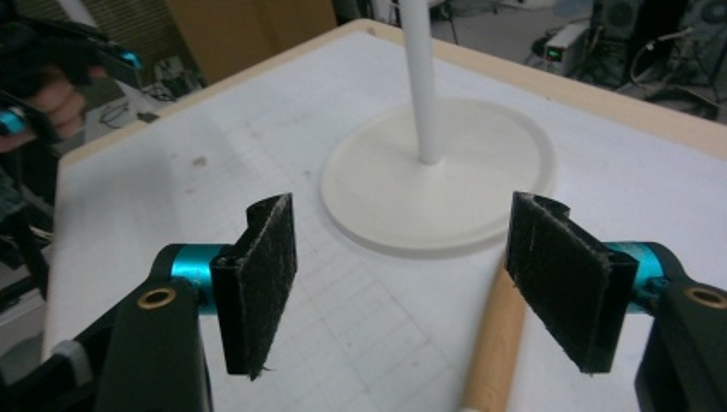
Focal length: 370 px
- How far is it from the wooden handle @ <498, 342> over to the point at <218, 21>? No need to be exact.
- 75 in
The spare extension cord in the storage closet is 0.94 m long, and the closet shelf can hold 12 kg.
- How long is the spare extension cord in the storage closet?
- 0.94 m
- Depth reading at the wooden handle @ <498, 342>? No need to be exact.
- 8 in
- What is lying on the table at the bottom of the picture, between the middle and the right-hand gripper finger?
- A wooden rod or handle
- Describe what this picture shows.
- Two black gripper fingers reach over a white-topped table that holds a round white base with an upright pole and a wooden rod, with another gripper and some equipment in the background.
